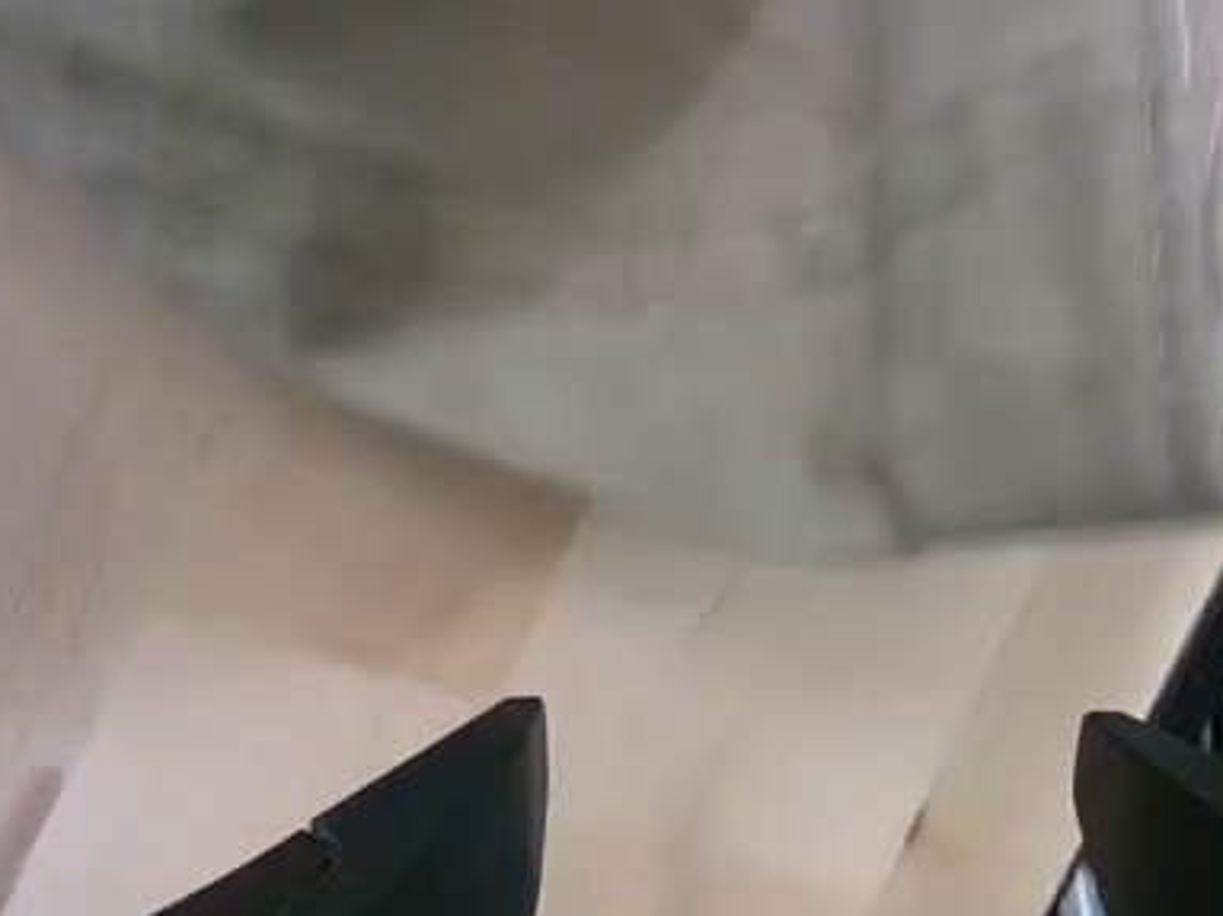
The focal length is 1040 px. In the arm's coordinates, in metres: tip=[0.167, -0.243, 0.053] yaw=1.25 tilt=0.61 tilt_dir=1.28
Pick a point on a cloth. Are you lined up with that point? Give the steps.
Cloth: at (825, 269)
Spot straight below the gripper: (629, 625)
Offset right in the picture ≈ 0.031 m
Offset up in the picture ≈ 0.048 m
Picture right, in the arm's axes = (cos(yaw), sin(yaw)) = (cos(1.25), sin(1.25)) = (0.315, 0.949)
Picture up, in the arm's axes = (-sin(yaw), cos(yaw)) = (-0.949, 0.315)
Move = offset right · picture right + offset up · picture up = 0.031 · (0.315, 0.949) + 0.048 · (-0.949, 0.315) = (-0.036, 0.045) m
Goal = tip + move = (0.167, -0.243) + (-0.036, 0.045) = (0.131, -0.198) m
Distance to move = √((-0.036)² + 0.045²) = 0.058 m
Lined up (within 0.02 m)? 0.058 ≥ 0.02, so no
